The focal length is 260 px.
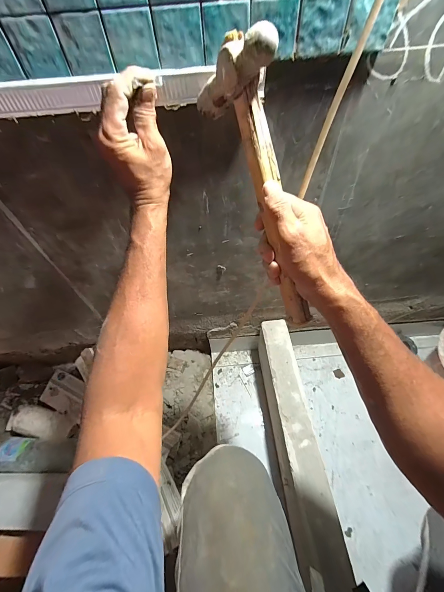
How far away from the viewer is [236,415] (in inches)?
32.56

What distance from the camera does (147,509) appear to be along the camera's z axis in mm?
210

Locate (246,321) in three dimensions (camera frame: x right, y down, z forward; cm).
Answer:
(7.4, 7.7, 79.4)

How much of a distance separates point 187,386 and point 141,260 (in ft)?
2.278

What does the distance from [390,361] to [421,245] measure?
44.0cm

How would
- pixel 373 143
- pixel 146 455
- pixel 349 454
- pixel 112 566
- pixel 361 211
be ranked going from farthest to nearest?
pixel 349 454, pixel 361 211, pixel 373 143, pixel 146 455, pixel 112 566

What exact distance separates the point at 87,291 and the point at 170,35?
518 mm

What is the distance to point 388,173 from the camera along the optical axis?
429 millimetres

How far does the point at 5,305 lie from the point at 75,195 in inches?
18.22

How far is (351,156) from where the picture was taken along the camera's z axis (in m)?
0.405

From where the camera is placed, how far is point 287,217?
269 millimetres

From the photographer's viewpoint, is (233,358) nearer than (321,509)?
No

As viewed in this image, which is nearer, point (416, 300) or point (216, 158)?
point (216, 158)

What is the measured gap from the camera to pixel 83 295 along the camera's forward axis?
64.4 centimetres

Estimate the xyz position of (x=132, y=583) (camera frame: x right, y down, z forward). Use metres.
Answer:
(-0.057, 0.184, 0.168)

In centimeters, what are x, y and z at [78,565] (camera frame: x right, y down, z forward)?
(-9.1, 17.1, 16.6)

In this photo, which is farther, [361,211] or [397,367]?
[361,211]

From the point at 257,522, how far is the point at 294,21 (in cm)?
59.8

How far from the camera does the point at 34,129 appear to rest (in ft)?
1.168

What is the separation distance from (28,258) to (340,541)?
2.729 ft

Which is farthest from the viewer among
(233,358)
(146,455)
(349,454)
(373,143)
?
(233,358)

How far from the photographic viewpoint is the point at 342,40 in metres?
0.291

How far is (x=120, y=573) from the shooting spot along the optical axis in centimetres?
16.7
